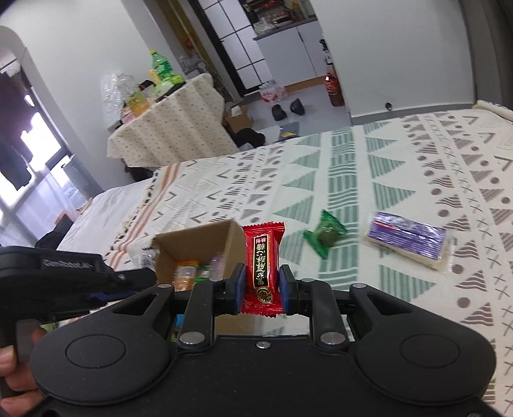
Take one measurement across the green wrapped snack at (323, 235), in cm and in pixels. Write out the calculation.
True span ≈ 5.5 cm
Edge pixels: (312, 248), (338, 219)
Span in the image = sqrt((338 - 312)^2 + (248 - 219)^2) = 39 px
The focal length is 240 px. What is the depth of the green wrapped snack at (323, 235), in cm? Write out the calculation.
Depth = focal length * true span / span in the image = 240 * 5.5 / 39 = 33.8 cm
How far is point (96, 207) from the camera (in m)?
1.044
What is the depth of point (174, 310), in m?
0.082
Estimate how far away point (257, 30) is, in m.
2.203
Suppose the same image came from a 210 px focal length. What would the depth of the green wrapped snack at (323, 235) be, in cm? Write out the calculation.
Depth = focal length * true span / span in the image = 210 * 5.5 / 39 = 29.6 cm
